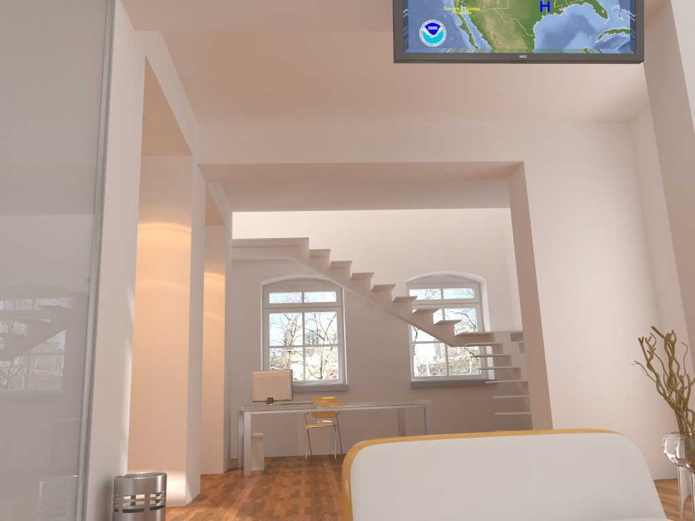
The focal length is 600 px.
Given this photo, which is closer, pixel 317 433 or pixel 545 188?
pixel 545 188

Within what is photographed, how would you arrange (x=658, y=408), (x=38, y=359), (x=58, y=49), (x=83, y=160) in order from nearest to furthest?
(x=38, y=359), (x=58, y=49), (x=83, y=160), (x=658, y=408)

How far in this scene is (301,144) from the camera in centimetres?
578

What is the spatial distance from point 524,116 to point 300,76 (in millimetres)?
2273

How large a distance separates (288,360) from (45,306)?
357 inches

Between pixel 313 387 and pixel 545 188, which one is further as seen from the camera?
pixel 313 387

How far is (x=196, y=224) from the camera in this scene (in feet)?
18.3

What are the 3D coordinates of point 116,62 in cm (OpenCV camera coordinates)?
(-125, -107, 325)

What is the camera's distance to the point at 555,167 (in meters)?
5.89

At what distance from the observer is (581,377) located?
5.44 m

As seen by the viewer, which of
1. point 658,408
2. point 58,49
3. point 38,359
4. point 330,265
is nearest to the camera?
point 38,359

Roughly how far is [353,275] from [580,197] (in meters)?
3.56

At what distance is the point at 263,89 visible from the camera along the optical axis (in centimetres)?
515

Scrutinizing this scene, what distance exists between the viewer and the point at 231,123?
227 inches

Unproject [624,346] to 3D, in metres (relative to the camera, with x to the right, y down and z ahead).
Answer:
(2.54, 0.79, 5.53)

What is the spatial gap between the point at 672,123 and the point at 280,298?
8.74 meters

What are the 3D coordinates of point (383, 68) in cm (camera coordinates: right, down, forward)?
(29, -156, 489)

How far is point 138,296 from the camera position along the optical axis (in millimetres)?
5150

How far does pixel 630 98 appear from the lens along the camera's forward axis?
18.2 feet

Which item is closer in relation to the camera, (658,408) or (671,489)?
(671,489)

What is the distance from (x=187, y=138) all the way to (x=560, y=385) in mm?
3967

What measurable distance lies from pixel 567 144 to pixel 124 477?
16.2ft

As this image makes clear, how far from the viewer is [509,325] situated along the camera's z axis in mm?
9538
